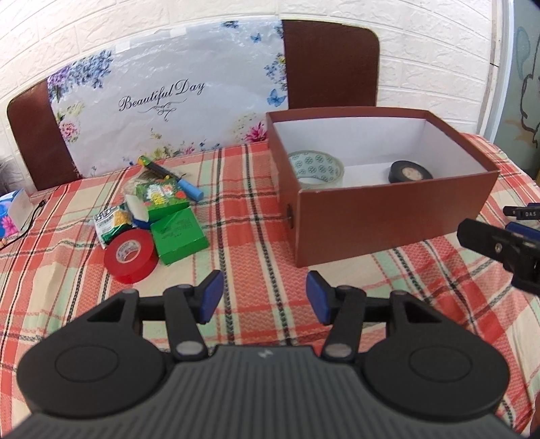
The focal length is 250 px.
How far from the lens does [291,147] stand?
1.149 feet

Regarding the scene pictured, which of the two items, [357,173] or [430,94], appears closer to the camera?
[357,173]

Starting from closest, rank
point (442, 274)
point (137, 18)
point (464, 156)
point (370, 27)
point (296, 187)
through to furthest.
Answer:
1. point (296, 187)
2. point (442, 274)
3. point (464, 156)
4. point (137, 18)
5. point (370, 27)

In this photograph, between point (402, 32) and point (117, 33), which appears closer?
point (117, 33)

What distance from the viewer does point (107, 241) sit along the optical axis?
284 millimetres

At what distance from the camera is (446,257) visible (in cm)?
25.1

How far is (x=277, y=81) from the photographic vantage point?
0.421 meters

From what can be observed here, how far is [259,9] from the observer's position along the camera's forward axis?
1.118 ft

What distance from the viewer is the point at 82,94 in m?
0.347

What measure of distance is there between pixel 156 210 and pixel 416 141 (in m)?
0.426

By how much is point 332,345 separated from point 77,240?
0.383 metres

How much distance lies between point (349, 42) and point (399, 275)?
0.429 meters

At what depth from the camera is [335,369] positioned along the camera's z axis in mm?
52

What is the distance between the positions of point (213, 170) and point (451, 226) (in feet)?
1.216

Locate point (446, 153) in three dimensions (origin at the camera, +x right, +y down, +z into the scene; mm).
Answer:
(287, -99, 309)

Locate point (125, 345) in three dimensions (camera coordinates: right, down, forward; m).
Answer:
(-0.038, 0.035, 0.056)

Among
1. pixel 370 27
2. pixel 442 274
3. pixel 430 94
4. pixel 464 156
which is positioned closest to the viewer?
pixel 442 274

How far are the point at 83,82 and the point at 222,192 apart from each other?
1.174 feet

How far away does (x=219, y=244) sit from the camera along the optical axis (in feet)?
0.952

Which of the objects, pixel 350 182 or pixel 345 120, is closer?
pixel 345 120

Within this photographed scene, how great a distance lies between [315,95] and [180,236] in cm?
37.0

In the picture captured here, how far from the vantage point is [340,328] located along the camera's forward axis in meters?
0.070

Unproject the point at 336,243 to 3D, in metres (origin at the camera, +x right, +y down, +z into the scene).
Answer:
(0.073, 0.026, 0.242)
